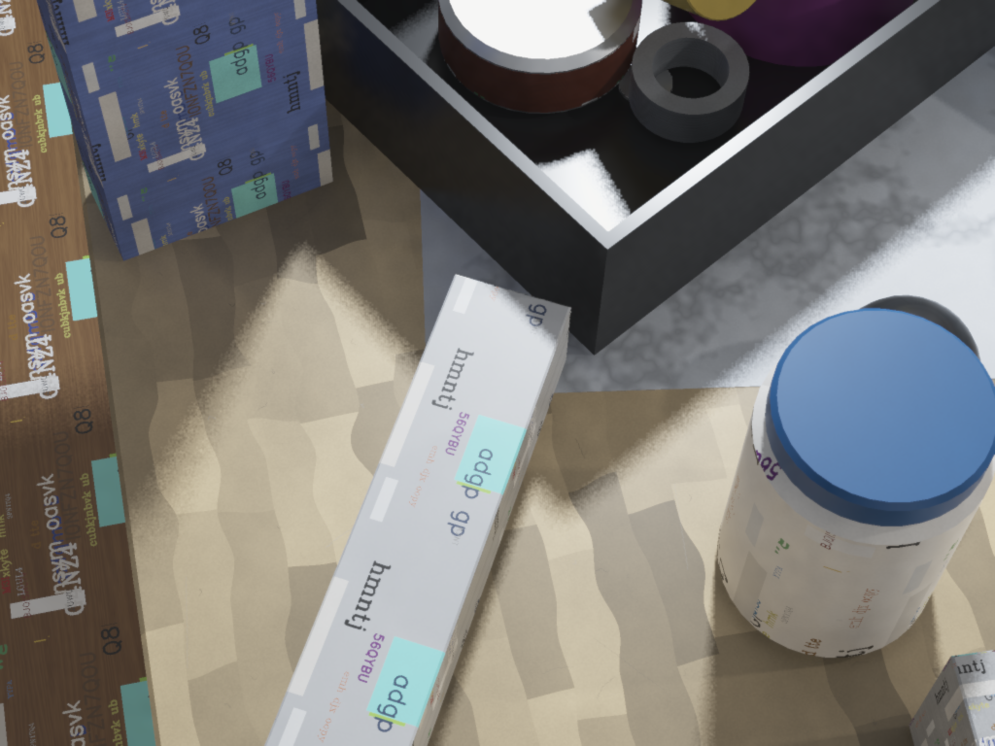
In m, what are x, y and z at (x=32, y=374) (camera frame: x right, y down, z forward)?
(-0.351, 0.001, 1.440)

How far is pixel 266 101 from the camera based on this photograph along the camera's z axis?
2.372 ft

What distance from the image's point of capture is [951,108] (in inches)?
31.93

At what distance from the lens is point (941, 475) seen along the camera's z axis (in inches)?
23.12

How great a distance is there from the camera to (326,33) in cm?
76.4

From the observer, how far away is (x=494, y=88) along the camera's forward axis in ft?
2.583

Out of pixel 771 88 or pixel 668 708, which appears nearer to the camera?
pixel 668 708

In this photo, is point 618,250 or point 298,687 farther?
point 618,250

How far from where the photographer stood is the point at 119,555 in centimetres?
136.7

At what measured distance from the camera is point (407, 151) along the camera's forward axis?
2.531 ft

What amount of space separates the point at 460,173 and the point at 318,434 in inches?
4.56

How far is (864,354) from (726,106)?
0.201 meters

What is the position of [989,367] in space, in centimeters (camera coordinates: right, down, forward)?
(19.3, -0.2, 74.7)

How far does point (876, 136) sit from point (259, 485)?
29.9 centimetres

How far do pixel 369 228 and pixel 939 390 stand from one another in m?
0.266

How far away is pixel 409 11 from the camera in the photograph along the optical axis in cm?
82.8

